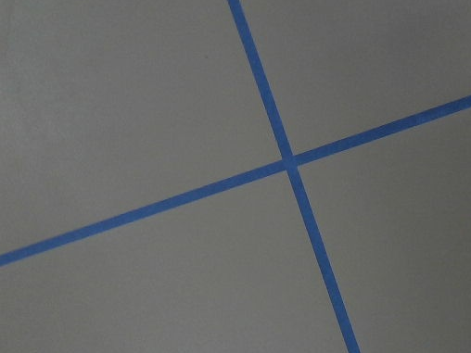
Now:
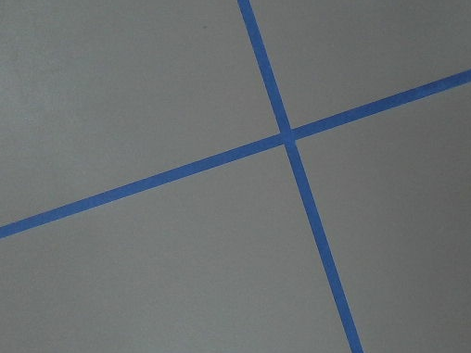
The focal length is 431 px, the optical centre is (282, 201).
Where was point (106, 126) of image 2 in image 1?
[109, 154]
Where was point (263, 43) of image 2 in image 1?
[265, 71]
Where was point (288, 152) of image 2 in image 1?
[290, 177]
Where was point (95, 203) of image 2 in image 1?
[98, 231]
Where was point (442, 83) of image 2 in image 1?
[442, 109]
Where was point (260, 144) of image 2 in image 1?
[262, 171]
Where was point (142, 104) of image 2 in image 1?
[145, 132]
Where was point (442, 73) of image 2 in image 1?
[442, 99]
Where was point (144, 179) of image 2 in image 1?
[147, 206]
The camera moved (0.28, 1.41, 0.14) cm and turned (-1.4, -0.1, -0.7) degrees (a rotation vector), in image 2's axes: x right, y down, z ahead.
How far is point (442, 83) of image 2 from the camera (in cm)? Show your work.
Same point in image 1: (442, 109)
Lens distortion: small
With the camera's turn undone = (442, 109) rotated by (1.4, 0.1, 0.7) degrees = (445, 100)
Disparity in y = 100 - 83 = 17 px
Pixels from centre = 100 - 201 = -101 px
Depth = (focal length × move down - pixels from centre × move ahead) / disparity = (431 × 1.41 - (-101) × 0.14) / 17 = (607.71 - (-14.14)) / 17 = 621.85 / 17 = 36.6 cm
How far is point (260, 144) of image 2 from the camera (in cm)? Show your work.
Same point in image 1: (262, 171)
Lens distortion: small
With the camera's turn undone = (262, 171) rotated by (1.4, 0.1, 0.7) degrees = (263, 160)
Disparity in y = 160 - 144 = 16 px
Pixels from centre = 160 - 201 = -41 px
Depth = (focal length × move down - pixels from centre × move ahead) / disparity = (431 × 1.41 - (-41) × 0.14) / 16 = (607.71 - (-5.74)) / 16 = 613.45 / 16 = 38.3 cm
